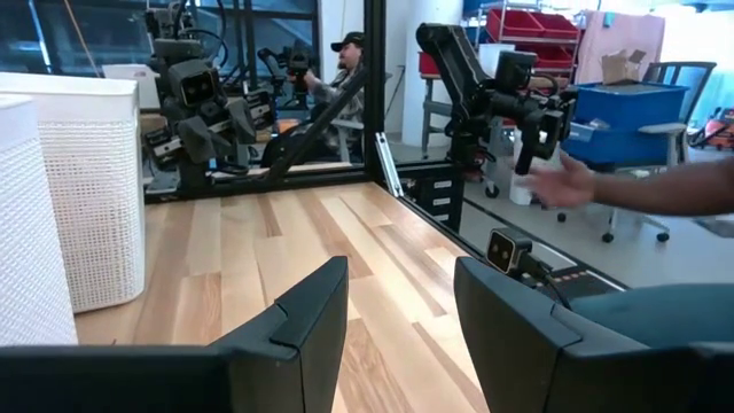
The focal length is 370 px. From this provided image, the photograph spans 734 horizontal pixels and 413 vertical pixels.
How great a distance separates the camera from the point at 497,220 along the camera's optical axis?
2383mm

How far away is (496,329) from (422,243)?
0.41 metres

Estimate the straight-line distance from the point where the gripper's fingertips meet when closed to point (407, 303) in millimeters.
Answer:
279

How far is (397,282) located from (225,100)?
0.34 meters

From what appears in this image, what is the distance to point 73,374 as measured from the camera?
0.04 meters

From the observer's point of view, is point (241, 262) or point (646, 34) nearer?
point (241, 262)

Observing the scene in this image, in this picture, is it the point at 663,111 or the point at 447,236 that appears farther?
the point at 663,111

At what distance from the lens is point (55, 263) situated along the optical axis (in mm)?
264

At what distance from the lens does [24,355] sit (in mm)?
35

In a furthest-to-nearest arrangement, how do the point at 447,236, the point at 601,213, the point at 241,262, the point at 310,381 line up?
the point at 601,213, the point at 447,236, the point at 241,262, the point at 310,381

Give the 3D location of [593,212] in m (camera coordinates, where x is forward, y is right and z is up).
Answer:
(2.479, 1.499, -0.018)

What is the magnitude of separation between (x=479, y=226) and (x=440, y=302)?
203.7cm

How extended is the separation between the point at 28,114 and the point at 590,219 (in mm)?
2704

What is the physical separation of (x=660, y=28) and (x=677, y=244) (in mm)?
1747

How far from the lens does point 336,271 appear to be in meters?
0.09

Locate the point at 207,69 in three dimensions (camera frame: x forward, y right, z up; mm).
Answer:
(475, -211, 181)

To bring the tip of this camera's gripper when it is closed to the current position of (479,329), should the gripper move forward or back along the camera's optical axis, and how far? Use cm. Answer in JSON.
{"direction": "back", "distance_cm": 2.2}

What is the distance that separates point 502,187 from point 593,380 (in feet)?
10.10

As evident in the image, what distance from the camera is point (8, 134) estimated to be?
0.22 meters

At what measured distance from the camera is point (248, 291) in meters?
0.39

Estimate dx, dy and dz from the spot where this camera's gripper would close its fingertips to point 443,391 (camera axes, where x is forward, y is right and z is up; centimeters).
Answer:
(16.9, 4.5, -11.8)

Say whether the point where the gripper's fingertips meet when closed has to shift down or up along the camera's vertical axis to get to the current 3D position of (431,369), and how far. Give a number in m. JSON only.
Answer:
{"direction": "down", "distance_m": 0.109}

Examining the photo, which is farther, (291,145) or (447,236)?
(291,145)

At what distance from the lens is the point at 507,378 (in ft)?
0.24

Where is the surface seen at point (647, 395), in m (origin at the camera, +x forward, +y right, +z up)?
(0.042, 0.031, -0.021)

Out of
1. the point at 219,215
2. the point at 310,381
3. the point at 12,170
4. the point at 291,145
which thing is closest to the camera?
the point at 310,381

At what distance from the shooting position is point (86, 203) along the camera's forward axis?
0.34 m
